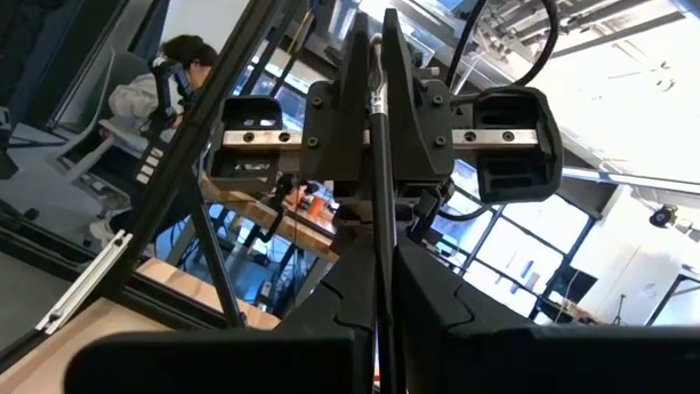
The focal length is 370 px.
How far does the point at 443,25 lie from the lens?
2.460 metres

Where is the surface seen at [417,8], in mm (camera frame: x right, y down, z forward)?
(450, -1255, 2424)

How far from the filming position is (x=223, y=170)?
0.664ft

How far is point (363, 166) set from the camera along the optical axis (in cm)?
18.3

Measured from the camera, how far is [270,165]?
0.205m

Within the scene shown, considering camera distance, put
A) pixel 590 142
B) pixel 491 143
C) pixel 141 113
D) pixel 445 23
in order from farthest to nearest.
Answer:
pixel 590 142
pixel 445 23
pixel 141 113
pixel 491 143

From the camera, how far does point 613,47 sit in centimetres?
217.5

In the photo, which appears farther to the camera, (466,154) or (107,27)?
(107,27)

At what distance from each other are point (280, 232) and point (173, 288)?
0.928 m

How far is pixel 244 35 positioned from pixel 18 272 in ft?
1.475

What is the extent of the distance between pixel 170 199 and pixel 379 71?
0.494 meters

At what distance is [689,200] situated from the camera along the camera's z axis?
10.485 feet

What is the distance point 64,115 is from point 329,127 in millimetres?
3842

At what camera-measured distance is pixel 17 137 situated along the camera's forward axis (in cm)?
281.9

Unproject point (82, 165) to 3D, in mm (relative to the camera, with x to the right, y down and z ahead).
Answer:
(-1288, -154, 1778)

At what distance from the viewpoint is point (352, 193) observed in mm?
201

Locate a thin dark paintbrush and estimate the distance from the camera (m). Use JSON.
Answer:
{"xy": [380, 217], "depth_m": 0.103}

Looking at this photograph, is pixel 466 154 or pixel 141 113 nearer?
pixel 466 154
